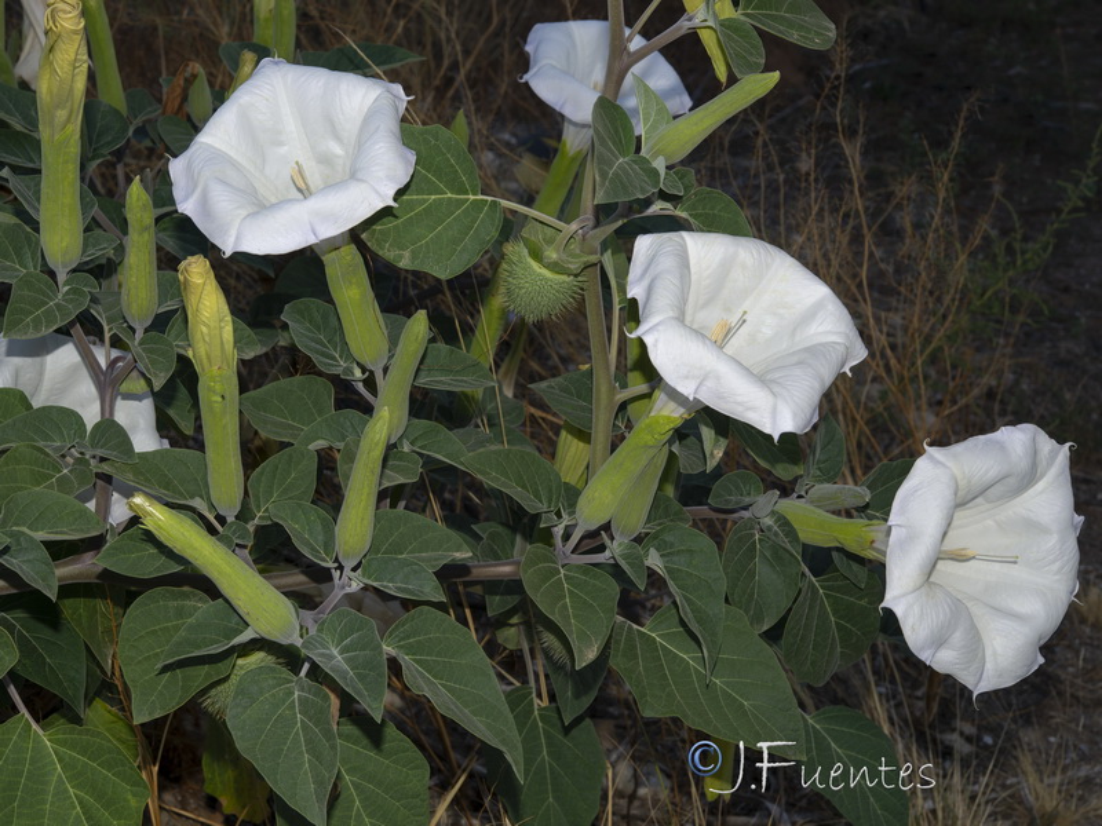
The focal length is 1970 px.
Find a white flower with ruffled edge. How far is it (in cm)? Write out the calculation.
Pixel: (985, 554)
Opposite edges: (963, 680), (1007, 427)
Size in pixels = sqrt((1007 - 963)^2 + (680 - 427)^2) = 257 px
Physical size: about 13.0 cm
Distance = focal length * physical size / size in pixels = 1970 * 13.0 / 257 = 99.6 cm
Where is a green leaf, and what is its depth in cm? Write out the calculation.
Pixel: (689, 686)
Opposite edges: (612, 639), (799, 716)
Size in pixels = sqrt((799 - 612)^2 + (716 - 639)^2) = 202 px
Physical size: about 10.6 cm
Distance = focal length * physical size / size in pixels = 1970 * 10.6 / 202 = 103.4 cm
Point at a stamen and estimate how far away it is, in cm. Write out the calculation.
Pixel: (974, 555)
Opposite edges: (938, 554), (1017, 559)
Size in pixels = sqrt((1017 - 938)^2 + (559 - 554)^2) = 79 px
Physical size: about 4.0 cm
Distance = focal length * physical size / size in pixels = 1970 * 4.0 / 79 = 99.7 cm
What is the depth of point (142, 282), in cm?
101.6
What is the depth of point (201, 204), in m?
0.944
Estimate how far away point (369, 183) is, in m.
0.932
